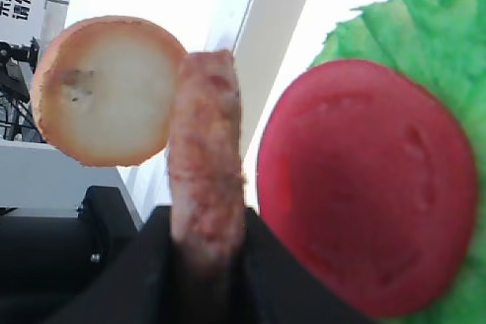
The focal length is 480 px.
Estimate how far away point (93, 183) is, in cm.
93.9
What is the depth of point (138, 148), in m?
0.299
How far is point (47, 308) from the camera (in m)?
0.410
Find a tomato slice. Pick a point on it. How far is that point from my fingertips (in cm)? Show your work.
Where the fingertips would meet: at (202, 236), depth ~ 12.2 cm
Tomato slice: at (366, 182), depth ~ 14.9 cm
Forward = object depth - fingertip depth = 14.9 - 12.2 = 2.7 cm
Right of the fingertips ~ 5.0 cm
Down from the fingertips ~ -1.1 cm
Total distance = sqrt(forward**2 + right**2 + down**2) = sqrt(2.7**2 + 5.0**2 + (-1.1)**2) = 5.8 cm
